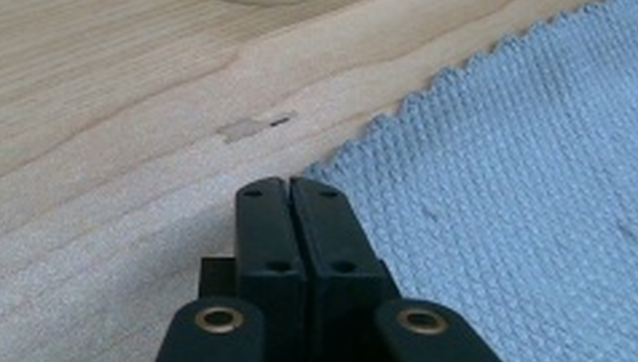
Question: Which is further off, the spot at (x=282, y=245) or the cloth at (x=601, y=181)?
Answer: The cloth at (x=601, y=181).

